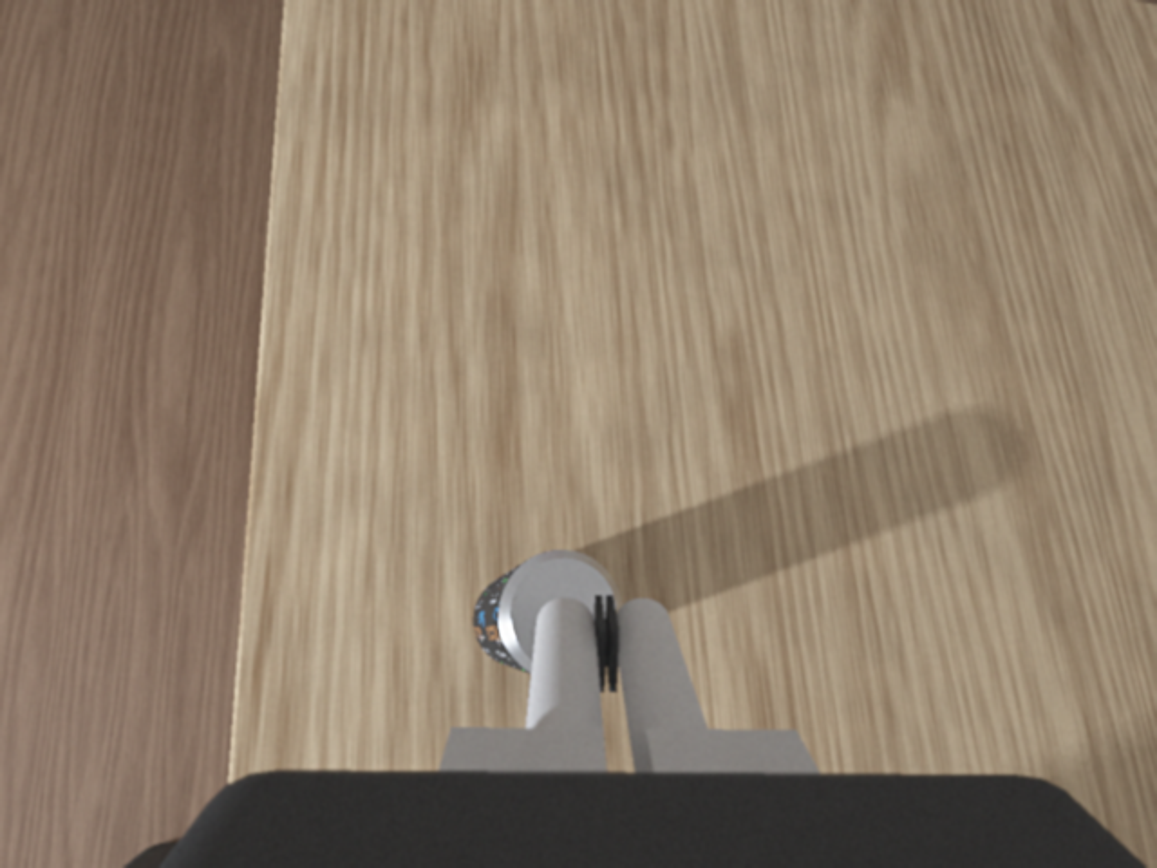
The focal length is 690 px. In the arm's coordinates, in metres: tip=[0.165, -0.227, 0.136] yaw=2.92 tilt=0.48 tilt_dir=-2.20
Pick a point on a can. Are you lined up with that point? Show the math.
Can: pixel (530, 597)
Spot straight below the gripper: (527, 626)
Error right in the picture ~ 0.001 m
Error up in the picture ~ 0.012 m
Picture right, in the arm's axes = (cos(yaw), sin(yaw)) = (cos(2.92), sin(2.92)) = (-0.976, 0.220)
Picture up, in the arm's axes = (-sin(yaw), cos(yaw)) = (-0.220, -0.976)
Move = error right * picture right + error up * picture up = 0.001 * (-0.976, 0.220) + 0.012 * (-0.220, -0.976) = (-0.004, -0.011) m
New position = tip + move = (0.165, -0.227) + (-0.004, -0.011) = (0.161, -0.238) m
Distance to move = sqrt((-0.004)**2 + (-0.011)**2) = 0.012 m
Lined up (within 0.02 m)? 0.012 < 0.02, so yes
